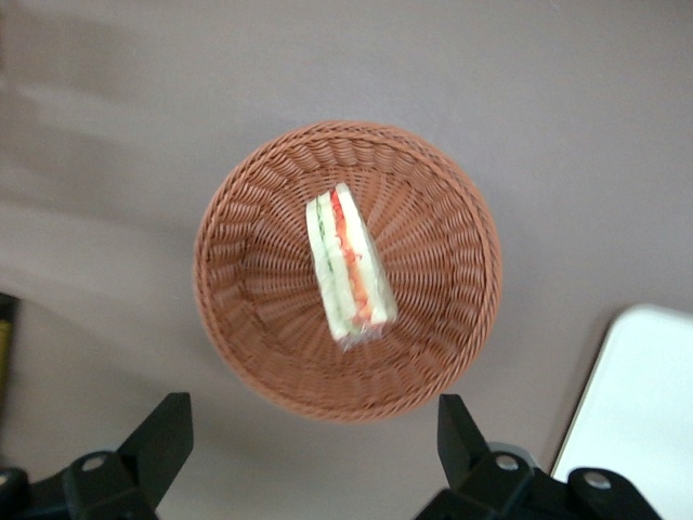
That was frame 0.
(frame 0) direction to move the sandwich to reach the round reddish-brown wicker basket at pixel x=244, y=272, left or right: left
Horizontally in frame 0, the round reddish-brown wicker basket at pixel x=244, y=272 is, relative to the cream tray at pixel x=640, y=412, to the left.
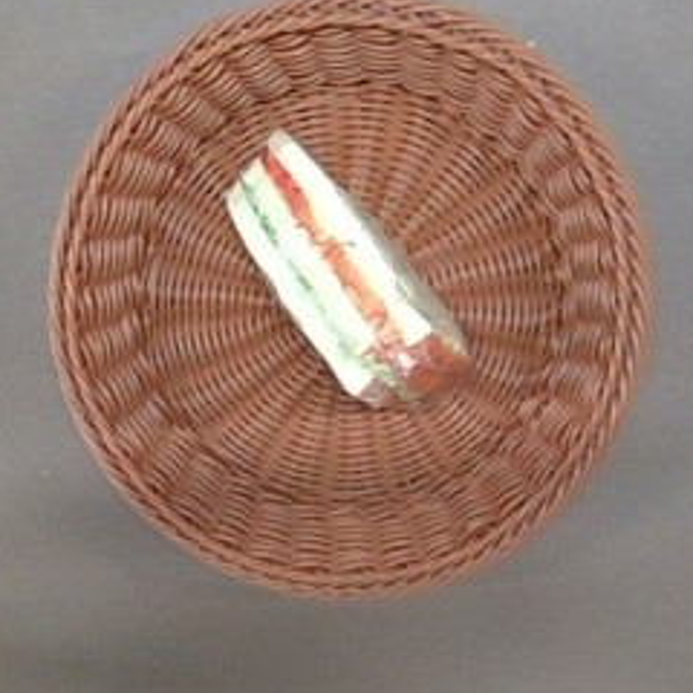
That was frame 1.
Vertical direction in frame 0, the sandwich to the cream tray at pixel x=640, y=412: down.
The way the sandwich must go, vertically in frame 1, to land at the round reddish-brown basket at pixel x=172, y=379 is down.
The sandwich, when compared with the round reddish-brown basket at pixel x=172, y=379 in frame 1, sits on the right.
